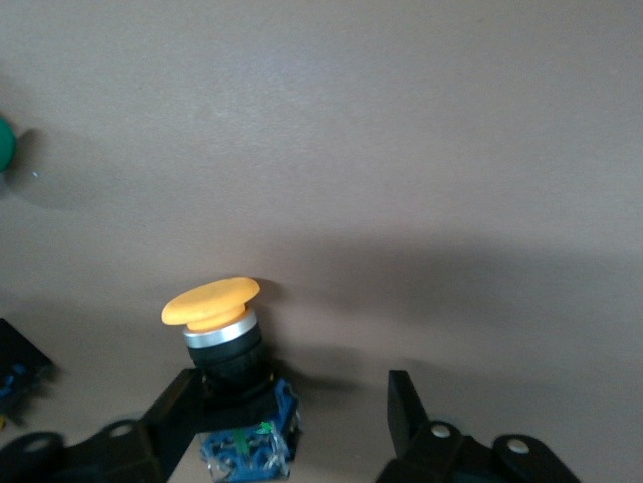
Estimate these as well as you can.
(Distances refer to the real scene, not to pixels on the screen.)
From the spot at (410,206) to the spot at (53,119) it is 0.161 metres.
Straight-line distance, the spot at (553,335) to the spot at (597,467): 0.063 metres.
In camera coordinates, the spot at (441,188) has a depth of 0.160 metres.
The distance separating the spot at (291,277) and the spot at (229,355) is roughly 0.042 metres.
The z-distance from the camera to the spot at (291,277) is 0.171 metres.
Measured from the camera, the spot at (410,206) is 0.162 metres away.
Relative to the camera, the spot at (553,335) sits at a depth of 0.164 metres.
